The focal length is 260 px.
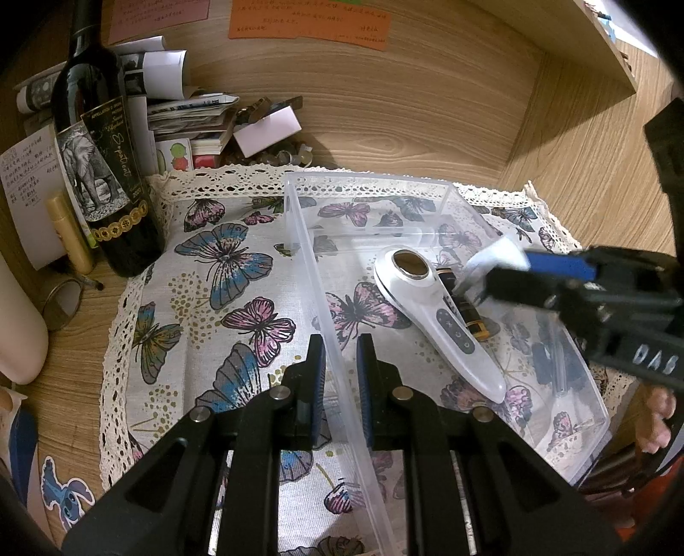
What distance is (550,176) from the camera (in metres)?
0.34

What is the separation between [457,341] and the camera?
6.90 inches

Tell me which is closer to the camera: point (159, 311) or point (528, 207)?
point (159, 311)

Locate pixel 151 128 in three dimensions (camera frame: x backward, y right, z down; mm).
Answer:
(-163, -174, -135)

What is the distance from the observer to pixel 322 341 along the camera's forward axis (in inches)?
4.44

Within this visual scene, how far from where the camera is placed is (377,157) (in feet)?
1.27

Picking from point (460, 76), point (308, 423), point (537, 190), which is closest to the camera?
point (308, 423)

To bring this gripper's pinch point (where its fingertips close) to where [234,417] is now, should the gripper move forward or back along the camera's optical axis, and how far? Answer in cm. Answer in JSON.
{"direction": "back", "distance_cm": 6.2}

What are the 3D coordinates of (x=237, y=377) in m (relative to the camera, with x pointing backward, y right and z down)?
(-0.151, -0.068, 0.065)

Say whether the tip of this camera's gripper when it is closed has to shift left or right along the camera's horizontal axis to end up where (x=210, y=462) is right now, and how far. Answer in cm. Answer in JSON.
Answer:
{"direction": "left", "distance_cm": 3.5}

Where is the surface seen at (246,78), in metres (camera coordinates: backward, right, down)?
(-0.250, -0.122, -0.255)

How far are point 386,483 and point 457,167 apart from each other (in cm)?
49.1

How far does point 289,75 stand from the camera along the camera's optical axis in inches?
10.34

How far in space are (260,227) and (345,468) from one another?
0.724ft

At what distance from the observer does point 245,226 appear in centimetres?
24.8

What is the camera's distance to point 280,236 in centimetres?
25.0

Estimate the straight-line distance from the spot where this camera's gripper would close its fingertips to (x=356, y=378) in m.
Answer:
0.05

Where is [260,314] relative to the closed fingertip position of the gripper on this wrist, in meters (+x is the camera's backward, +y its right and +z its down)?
(-0.057, -0.060, -0.007)

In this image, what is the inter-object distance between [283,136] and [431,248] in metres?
0.21

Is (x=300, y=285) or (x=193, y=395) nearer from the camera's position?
(x=193, y=395)

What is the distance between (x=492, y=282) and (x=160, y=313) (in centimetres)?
23.0

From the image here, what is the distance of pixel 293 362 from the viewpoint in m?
0.17

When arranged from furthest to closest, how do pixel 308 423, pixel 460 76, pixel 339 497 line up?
pixel 460 76
pixel 339 497
pixel 308 423

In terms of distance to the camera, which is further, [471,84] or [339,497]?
[471,84]

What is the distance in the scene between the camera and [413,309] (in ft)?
0.61

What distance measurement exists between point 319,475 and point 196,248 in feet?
0.69

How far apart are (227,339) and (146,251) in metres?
0.13
